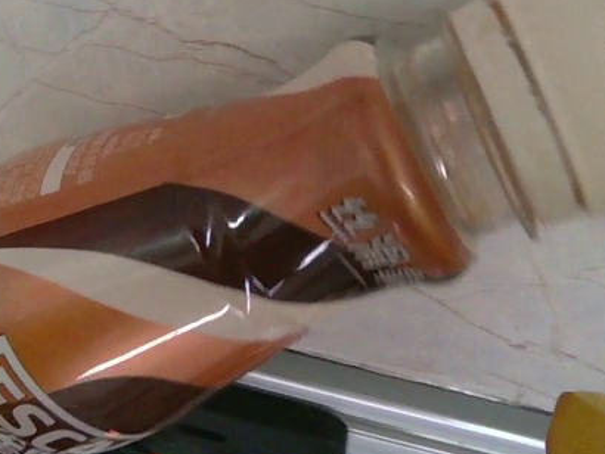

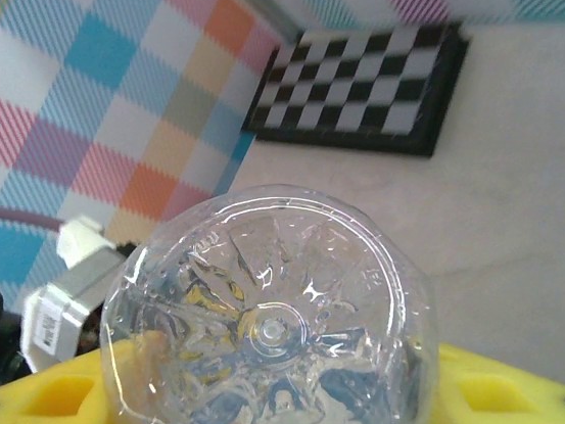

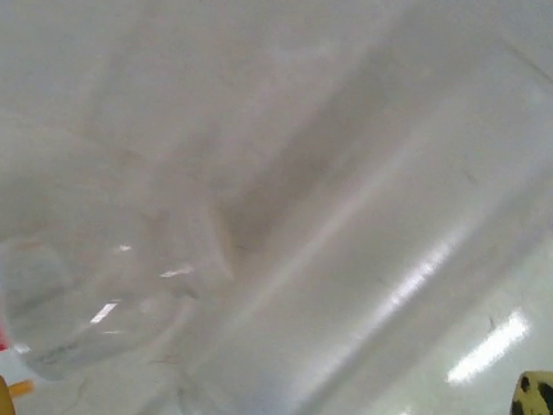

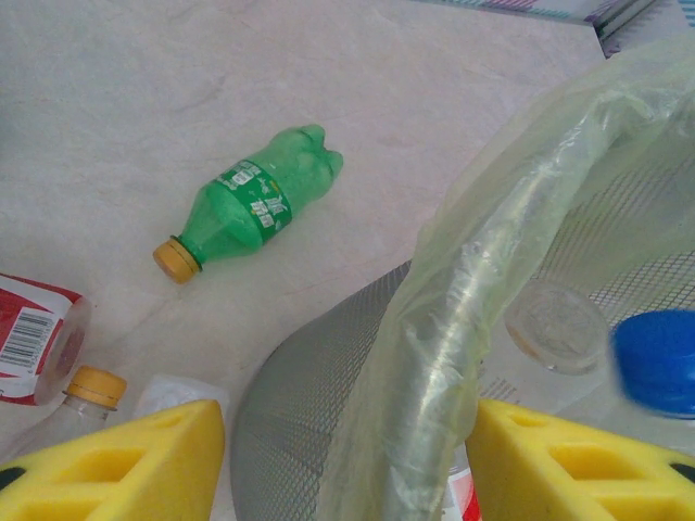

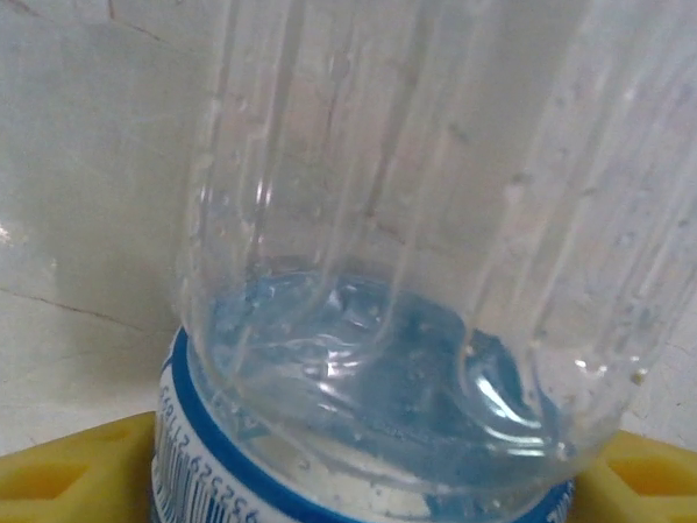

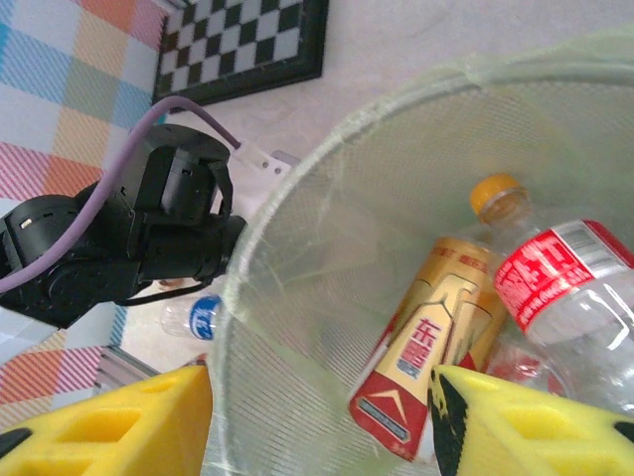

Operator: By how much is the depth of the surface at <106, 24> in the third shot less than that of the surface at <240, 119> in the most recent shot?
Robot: 0.397 meters
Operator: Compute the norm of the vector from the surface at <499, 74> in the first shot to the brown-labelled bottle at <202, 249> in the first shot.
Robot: 0.040 meters
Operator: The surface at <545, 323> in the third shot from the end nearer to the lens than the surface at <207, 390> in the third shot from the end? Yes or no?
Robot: Yes
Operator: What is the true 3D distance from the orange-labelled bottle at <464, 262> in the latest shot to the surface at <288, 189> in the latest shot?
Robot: 0.122 meters
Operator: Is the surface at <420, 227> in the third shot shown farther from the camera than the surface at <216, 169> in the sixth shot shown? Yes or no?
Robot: No
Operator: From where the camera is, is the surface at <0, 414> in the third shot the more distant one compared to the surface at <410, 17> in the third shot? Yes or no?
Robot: No
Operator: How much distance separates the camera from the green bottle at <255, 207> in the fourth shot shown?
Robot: 0.298 meters
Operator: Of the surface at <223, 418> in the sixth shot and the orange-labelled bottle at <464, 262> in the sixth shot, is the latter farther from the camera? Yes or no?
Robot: Yes
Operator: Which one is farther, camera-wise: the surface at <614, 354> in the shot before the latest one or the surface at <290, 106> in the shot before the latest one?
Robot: The surface at <614, 354> in the shot before the latest one
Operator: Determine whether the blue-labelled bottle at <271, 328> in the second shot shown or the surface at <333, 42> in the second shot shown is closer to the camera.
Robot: The blue-labelled bottle at <271, 328> in the second shot shown
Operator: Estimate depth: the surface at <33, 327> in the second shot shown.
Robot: 0.171 meters
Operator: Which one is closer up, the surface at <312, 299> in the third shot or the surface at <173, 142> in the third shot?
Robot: The surface at <312, 299> in the third shot
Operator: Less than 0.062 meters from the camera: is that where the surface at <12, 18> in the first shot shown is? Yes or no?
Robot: No
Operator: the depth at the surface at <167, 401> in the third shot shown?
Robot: 0.251 meters
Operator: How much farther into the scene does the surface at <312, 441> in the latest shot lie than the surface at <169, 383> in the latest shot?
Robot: 0.165 meters
